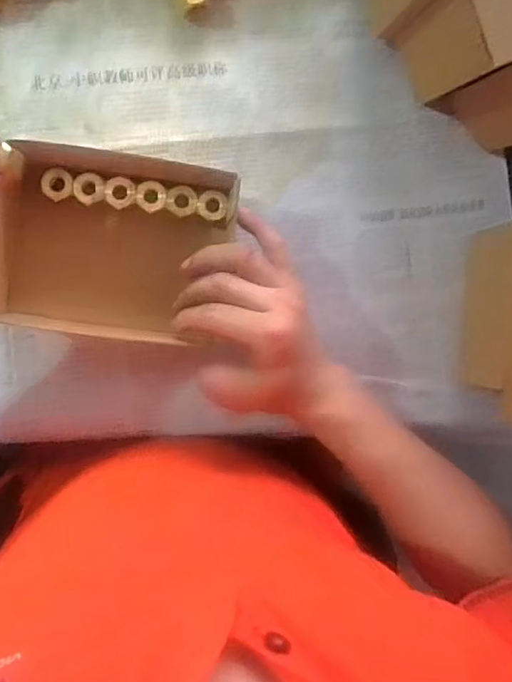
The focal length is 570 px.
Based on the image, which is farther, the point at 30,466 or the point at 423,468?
the point at 30,466

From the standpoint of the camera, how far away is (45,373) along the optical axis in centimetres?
41.2

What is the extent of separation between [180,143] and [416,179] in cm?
18.5

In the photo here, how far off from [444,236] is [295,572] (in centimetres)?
28.0

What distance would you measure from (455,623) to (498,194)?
1.022 feet

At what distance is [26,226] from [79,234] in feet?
0.119

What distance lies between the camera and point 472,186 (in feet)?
1.485

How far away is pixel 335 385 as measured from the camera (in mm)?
401

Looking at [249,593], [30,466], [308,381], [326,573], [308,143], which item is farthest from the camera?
[30,466]

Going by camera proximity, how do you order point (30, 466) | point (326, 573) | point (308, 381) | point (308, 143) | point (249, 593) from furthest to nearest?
point (30, 466), point (308, 143), point (308, 381), point (326, 573), point (249, 593)

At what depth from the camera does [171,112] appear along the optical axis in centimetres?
41.4

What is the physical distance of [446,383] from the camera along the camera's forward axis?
45.6cm

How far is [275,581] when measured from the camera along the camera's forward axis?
29.0 cm

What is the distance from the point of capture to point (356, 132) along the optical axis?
1.427 feet

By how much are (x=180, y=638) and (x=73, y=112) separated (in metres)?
0.348

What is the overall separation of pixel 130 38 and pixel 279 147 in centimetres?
13.7

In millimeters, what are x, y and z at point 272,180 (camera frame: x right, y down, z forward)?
(12, -123, 429)

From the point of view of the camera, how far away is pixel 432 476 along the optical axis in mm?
412

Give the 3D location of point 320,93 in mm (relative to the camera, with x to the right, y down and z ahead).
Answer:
(50, -191, 430)

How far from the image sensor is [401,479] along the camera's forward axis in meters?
0.408

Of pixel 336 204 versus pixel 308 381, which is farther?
pixel 336 204

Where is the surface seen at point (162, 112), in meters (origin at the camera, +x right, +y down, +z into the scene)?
(-0.070, -0.172, 0.413)
